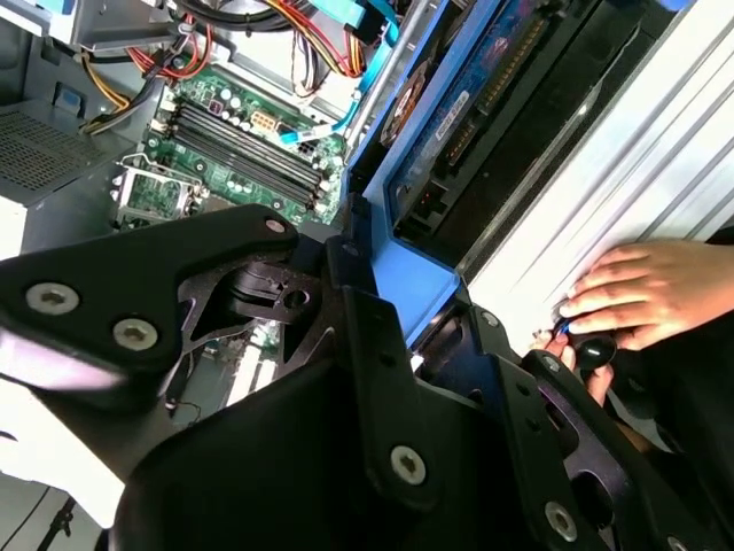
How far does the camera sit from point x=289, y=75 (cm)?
approx. 37.5 cm
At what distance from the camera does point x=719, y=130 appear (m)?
approx. 0.400 m
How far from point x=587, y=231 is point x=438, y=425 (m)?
approx. 0.429 m
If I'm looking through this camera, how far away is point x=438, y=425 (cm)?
approx. 8.4 cm
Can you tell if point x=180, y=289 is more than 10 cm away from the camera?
no
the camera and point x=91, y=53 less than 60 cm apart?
yes
